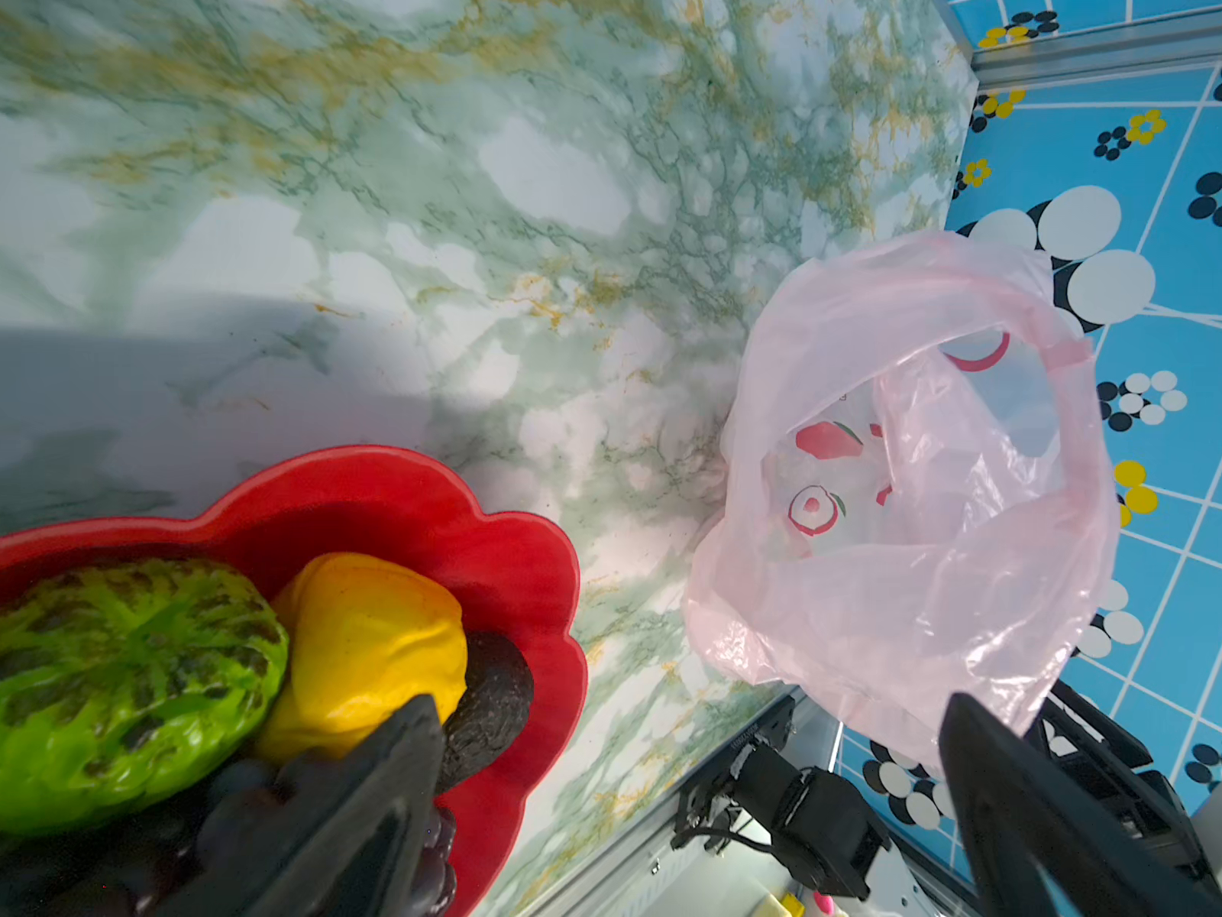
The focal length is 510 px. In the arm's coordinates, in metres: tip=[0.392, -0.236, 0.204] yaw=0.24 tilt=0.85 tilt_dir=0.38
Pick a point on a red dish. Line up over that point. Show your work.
Red dish: at (378, 501)
Going straight down, the gripper lands at: (376, 475)
Error right in the image ≈ 0.002 m
Error up in the image ≈ -0.017 m
Image right, in the arm's axes = (cos(yaw), sin(yaw)) = (cos(0.24), sin(0.24)) = (0.971, 0.238)
Image up, in the arm's axes = (-sin(yaw), cos(yaw)) = (-0.238, 0.971)
Move = error right × image right + error up × image up = 0.002 × (0.971, 0.238) + (-0.017) × (-0.238, 0.971) = (0.006, -0.016) m
Target = tip + move = (0.392, -0.236) + (0.006, -0.016) = (0.398, -0.252) m
Distance to move = √(0.006² + (-0.016)²) = 0.017 m
Already lined up (within 0.02 m)? 0.017 < 0.02, so yes
